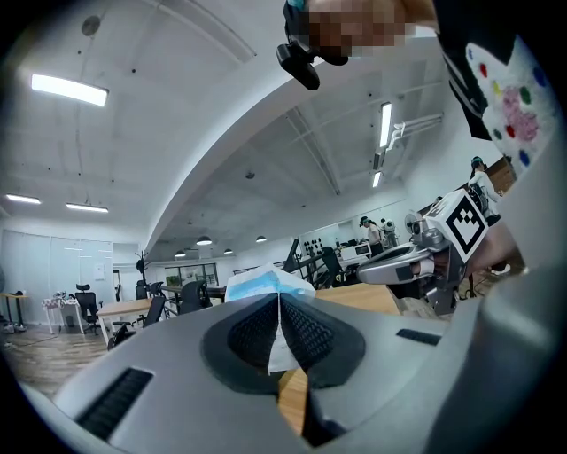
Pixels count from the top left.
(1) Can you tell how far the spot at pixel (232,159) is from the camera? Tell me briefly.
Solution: The depth of the spot at pixel (232,159) is 299.6 centimetres.
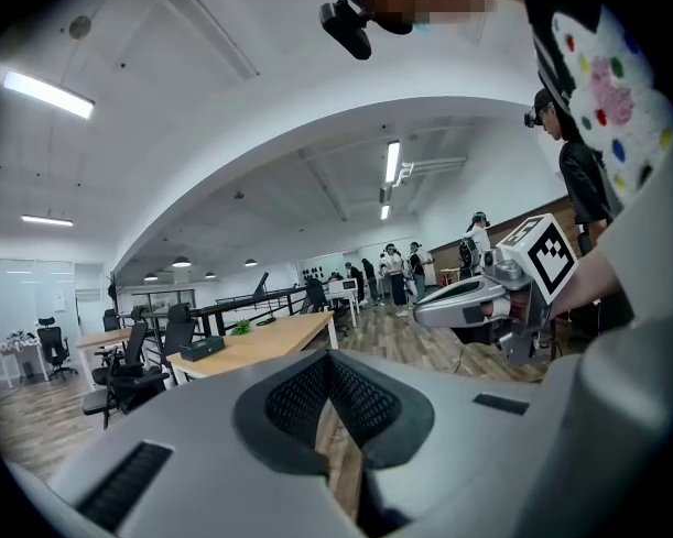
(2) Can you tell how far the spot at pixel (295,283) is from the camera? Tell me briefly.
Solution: The depth of the spot at pixel (295,283) is 600.4 centimetres.
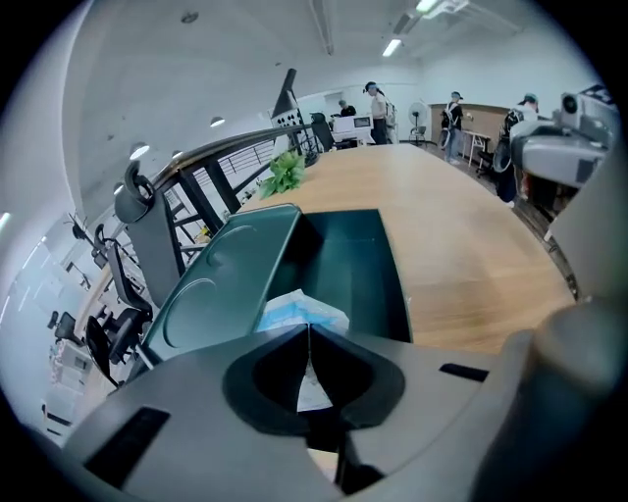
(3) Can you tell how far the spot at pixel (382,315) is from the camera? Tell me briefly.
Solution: The depth of the spot at pixel (382,315) is 15.5 centimetres.
